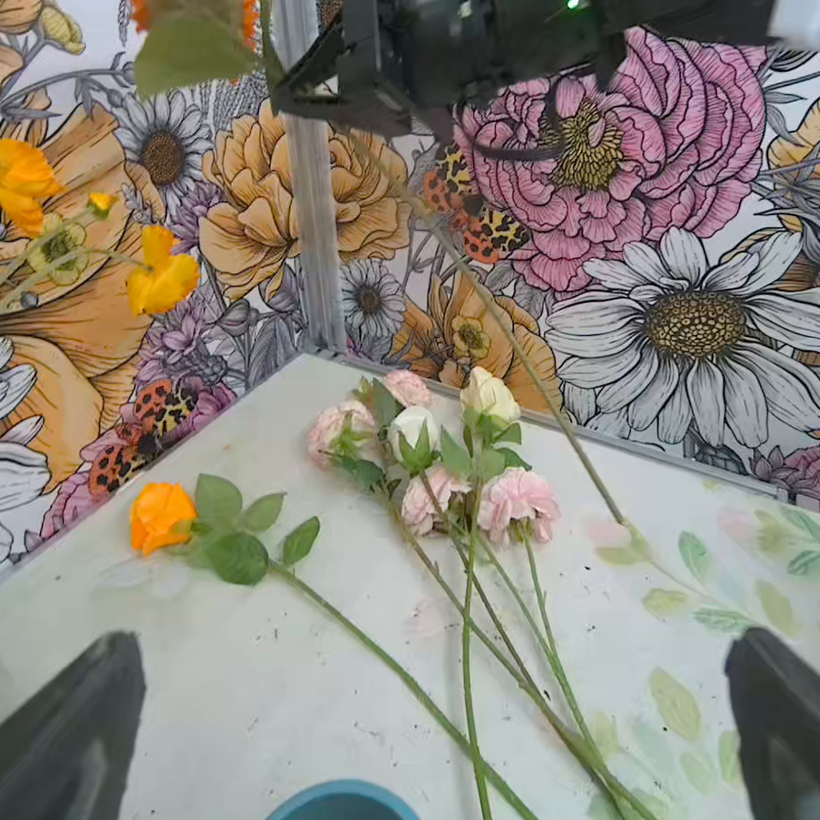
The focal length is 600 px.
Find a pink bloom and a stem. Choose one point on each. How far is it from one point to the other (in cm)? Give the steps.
Pink bloom: pixel (515, 495), depth ~ 55.9 cm
Stem: pixel (276, 565), depth ~ 55.1 cm
Offset across the image ~ 22.7 cm
Depth offset = 55.9 - 55.1 = 0.8 cm
Total distance = sqrt(offset across the image**2 + depth offset**2) = sqrt(22.7**2 + 0.8**2) = 22.7 cm
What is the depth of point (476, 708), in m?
0.452
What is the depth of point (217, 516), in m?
0.583
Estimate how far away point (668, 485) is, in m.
0.646
